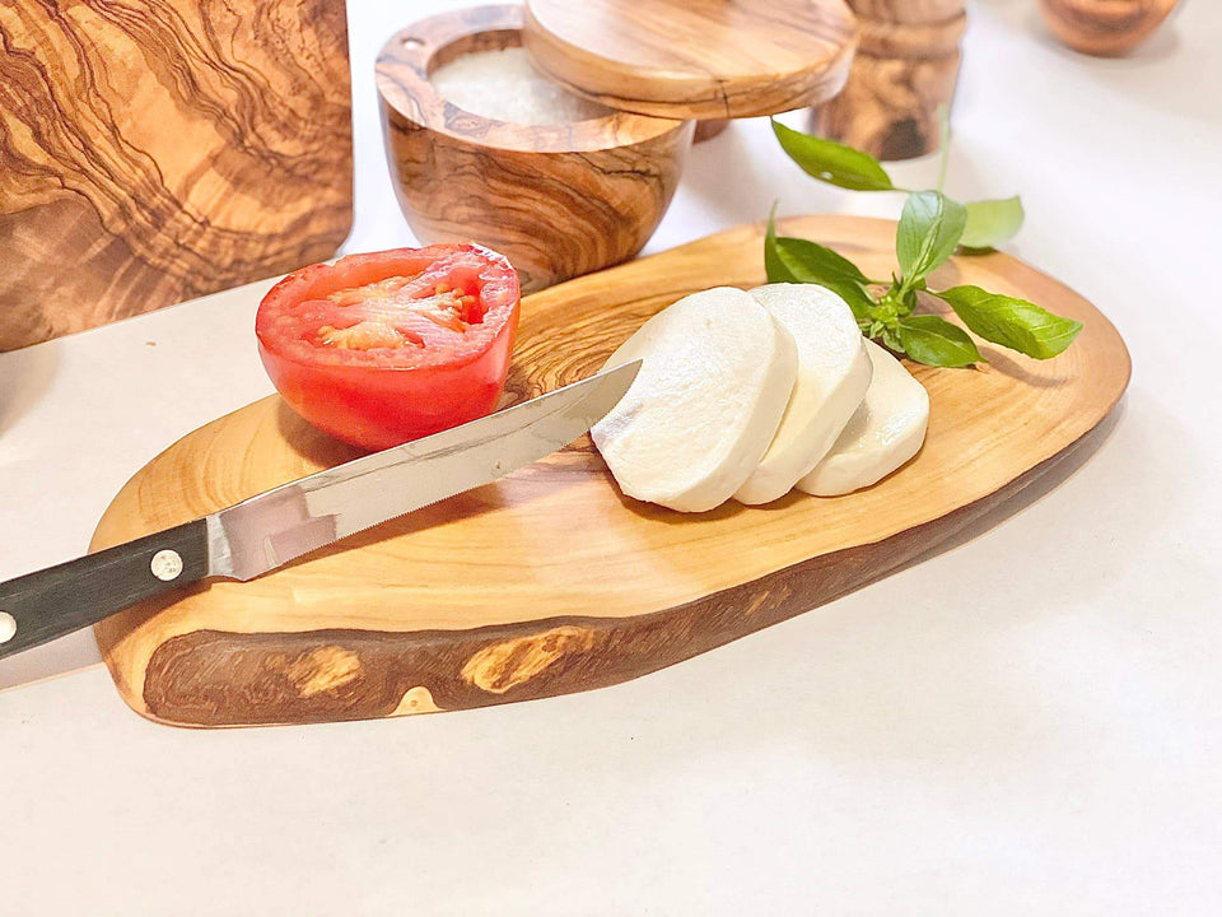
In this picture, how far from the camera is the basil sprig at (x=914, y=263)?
62.6 centimetres.
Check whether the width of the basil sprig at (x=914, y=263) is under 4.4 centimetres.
No.
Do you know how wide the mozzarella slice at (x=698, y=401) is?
6.2 centimetres.
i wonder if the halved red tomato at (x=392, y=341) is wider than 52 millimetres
Yes.
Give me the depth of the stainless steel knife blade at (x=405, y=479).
53.1 centimetres.
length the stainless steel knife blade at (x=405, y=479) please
12.4 centimetres.
